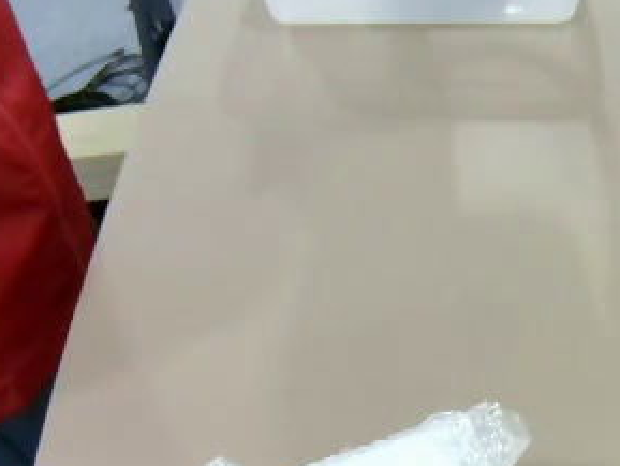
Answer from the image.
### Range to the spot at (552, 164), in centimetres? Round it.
59

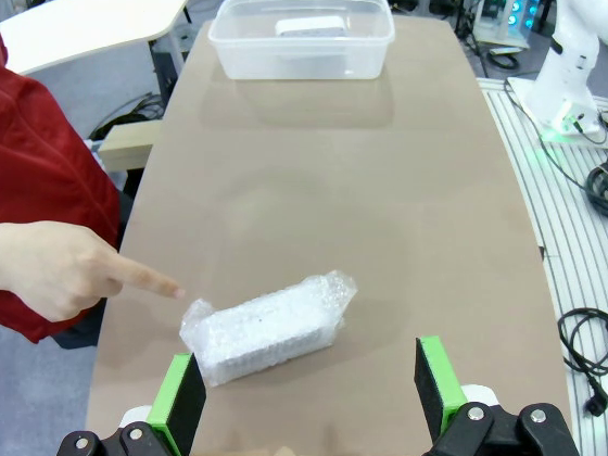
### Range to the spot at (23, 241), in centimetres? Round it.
30

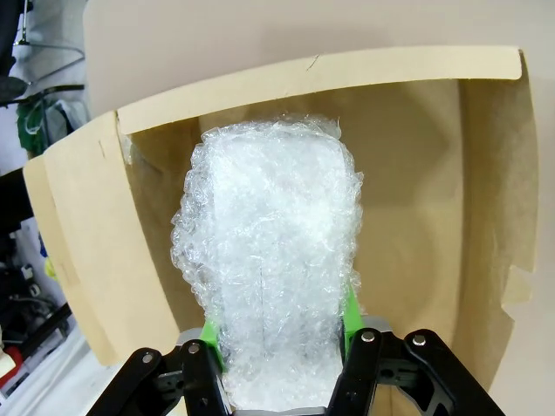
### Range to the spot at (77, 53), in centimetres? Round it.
114

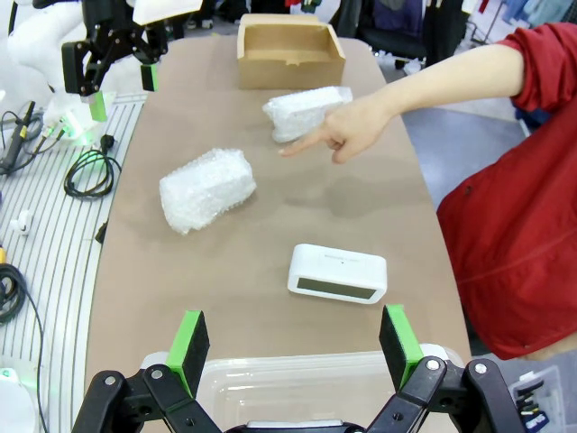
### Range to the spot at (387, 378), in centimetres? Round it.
42

